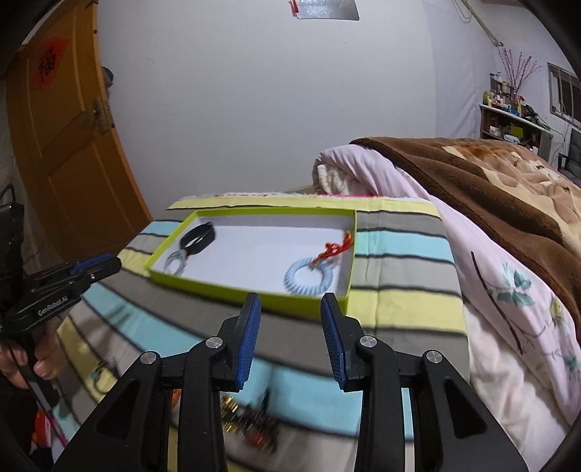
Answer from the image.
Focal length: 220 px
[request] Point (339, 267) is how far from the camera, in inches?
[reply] About 10.2 inches
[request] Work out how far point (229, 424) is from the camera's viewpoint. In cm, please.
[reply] About 13.5 centimetres
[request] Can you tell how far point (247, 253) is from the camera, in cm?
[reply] About 30.8 centimetres
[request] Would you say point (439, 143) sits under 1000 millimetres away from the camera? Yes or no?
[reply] Yes
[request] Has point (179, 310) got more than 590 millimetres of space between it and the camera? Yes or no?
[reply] No
